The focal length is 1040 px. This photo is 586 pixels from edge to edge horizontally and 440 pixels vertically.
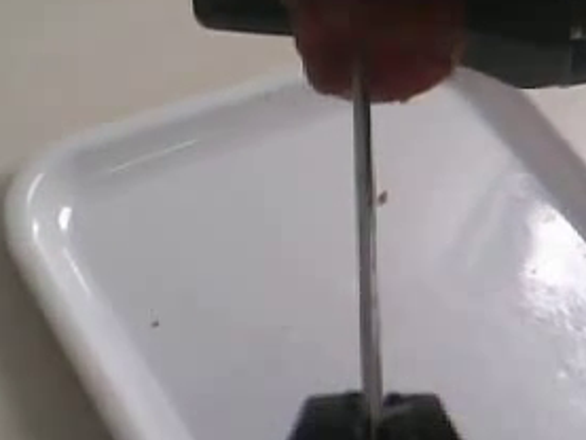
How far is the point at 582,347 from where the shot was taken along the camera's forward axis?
0.319 metres

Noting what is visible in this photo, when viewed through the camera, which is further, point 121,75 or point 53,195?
point 121,75

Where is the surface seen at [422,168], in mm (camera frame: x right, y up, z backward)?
(43, 17, -344)

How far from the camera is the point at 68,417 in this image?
265mm

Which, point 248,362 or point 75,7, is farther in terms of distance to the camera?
point 75,7

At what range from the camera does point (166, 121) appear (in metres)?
0.319

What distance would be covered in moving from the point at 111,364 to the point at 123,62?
0.111 meters

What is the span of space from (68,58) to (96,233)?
68 millimetres

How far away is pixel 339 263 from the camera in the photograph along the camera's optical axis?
31.2 centimetres

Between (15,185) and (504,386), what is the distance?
0.491 feet

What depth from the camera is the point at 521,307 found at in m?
0.322

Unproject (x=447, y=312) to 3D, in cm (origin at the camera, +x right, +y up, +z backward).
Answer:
(4.7, -2.8, -31.3)

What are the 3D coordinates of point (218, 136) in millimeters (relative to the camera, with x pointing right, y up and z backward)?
(-23, 26, -327)

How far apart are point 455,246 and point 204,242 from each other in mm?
82

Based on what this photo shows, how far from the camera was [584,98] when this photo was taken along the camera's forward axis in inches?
15.43

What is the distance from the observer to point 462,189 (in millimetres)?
343

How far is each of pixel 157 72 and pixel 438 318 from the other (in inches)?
4.71

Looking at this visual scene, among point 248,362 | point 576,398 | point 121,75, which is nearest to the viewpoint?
point 248,362

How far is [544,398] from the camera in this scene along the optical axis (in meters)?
0.305

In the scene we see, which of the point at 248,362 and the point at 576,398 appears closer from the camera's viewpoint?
the point at 248,362

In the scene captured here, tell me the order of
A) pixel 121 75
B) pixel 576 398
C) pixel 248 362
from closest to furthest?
pixel 248 362, pixel 576 398, pixel 121 75

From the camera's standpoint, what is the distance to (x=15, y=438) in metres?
0.258

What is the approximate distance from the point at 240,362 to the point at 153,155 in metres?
0.072
